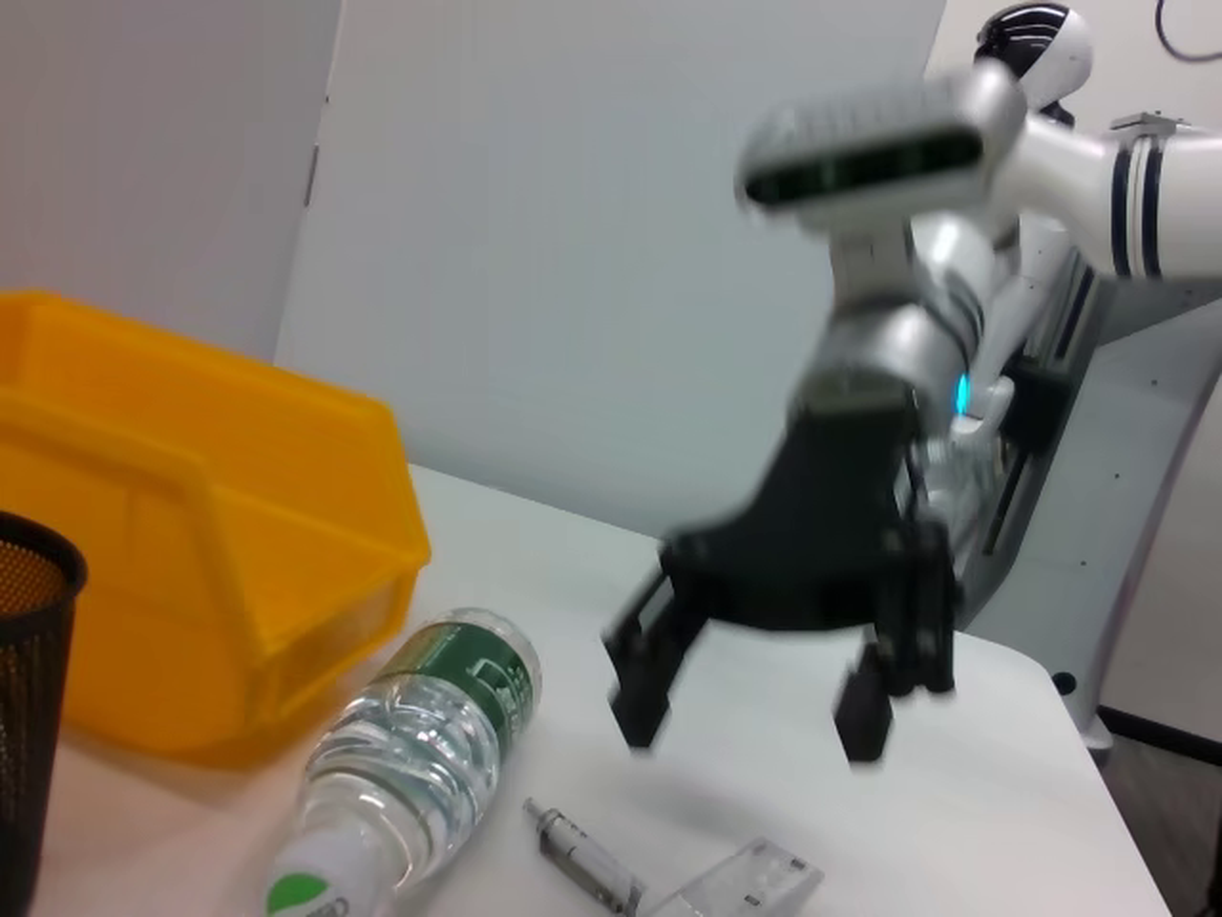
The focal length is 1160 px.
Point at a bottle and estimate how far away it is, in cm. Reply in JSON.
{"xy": [401, 778], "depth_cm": 36.4}
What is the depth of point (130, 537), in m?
0.398
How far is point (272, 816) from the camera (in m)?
0.413
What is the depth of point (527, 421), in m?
0.871
